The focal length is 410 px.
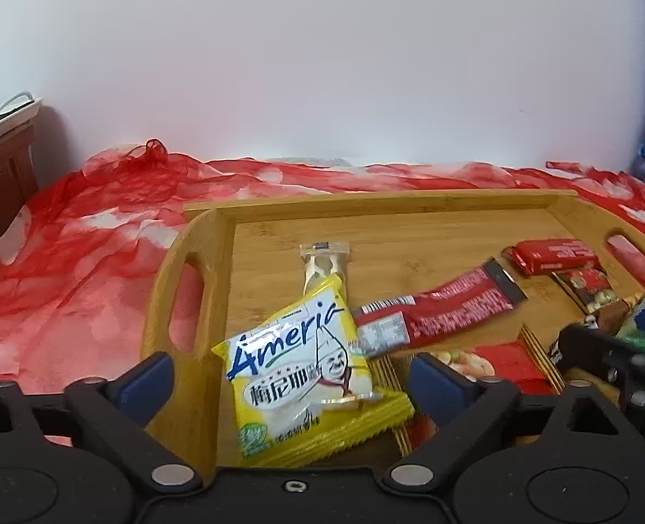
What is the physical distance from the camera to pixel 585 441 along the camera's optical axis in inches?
2.45

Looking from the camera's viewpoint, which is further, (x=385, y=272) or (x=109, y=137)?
(x=109, y=137)

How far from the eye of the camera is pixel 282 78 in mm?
488

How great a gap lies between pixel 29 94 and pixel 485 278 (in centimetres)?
61.0

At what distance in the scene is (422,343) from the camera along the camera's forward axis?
20.7cm

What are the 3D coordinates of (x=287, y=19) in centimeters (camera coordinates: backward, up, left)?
(-44.3, 30.1, 3.9)

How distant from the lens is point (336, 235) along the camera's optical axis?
1.036 ft

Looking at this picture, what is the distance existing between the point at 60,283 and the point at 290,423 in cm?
24.4

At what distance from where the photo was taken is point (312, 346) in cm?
18.3

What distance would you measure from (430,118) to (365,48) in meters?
0.132

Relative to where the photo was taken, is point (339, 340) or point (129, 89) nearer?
point (339, 340)

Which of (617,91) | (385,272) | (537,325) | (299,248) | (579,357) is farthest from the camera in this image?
(617,91)

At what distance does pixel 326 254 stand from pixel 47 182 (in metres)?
0.527

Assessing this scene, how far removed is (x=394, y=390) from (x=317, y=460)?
4.4 cm

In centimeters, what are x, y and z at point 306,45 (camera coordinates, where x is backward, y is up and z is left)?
(-46.4, 27.4, 1.7)

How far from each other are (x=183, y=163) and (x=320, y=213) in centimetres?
24.6

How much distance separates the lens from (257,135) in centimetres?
53.0

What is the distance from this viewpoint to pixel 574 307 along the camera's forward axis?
0.242 m

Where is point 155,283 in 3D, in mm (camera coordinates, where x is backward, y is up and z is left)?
(-213, -12, 92)

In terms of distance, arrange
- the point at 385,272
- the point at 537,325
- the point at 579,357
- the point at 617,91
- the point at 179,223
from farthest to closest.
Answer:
the point at 617,91 → the point at 179,223 → the point at 385,272 → the point at 537,325 → the point at 579,357

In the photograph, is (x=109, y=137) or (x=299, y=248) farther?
(x=109, y=137)

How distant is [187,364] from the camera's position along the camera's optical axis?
7.39 inches

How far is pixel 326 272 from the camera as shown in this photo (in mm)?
252
